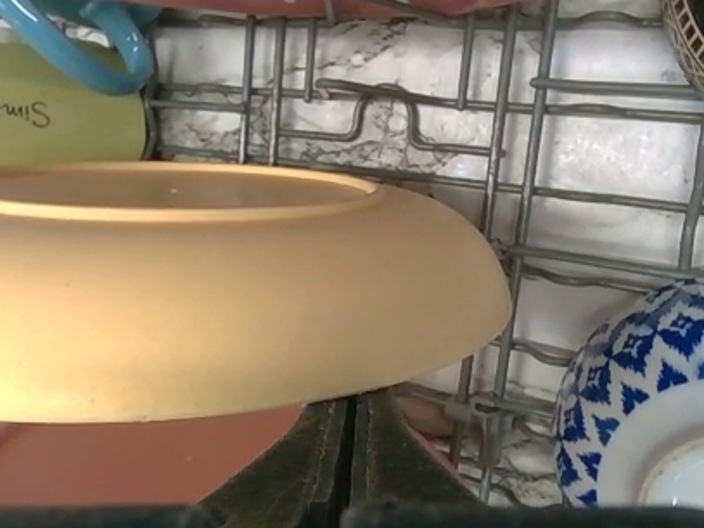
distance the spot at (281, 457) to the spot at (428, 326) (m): 0.053
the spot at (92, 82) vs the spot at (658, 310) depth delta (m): 0.081
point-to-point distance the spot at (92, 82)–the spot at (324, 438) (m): 0.227
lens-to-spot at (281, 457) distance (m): 0.095
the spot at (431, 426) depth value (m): 0.280
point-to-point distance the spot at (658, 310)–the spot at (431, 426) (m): 0.114
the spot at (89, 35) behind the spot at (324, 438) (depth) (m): 0.258
